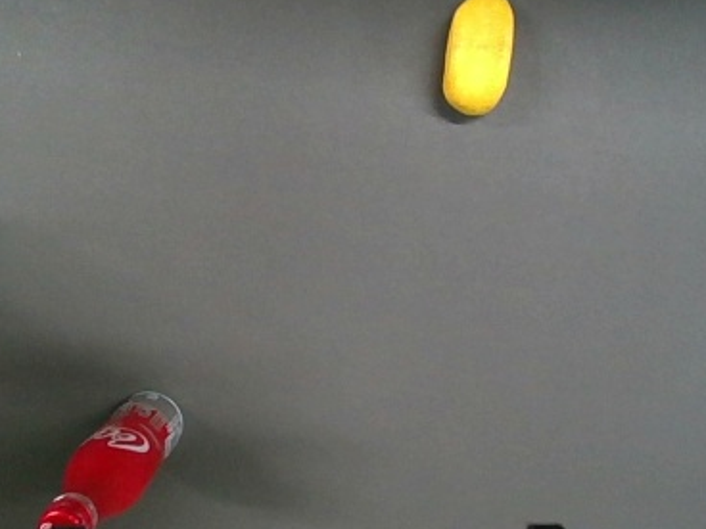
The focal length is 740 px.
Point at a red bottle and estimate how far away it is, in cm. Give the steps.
Position in the image: (114, 466)
Endpoints: (78, 447), (141, 491)
Size in pixels = √((141 − 78)² + (491 − 447)²) = 77 px
Physical size ≈ 5.0 cm
Depth = focal length × physical size / size in pixels = 740 × 5.0 / 77 = 48.1 cm
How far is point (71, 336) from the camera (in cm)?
58.7
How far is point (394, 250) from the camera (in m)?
0.581
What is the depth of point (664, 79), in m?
0.565
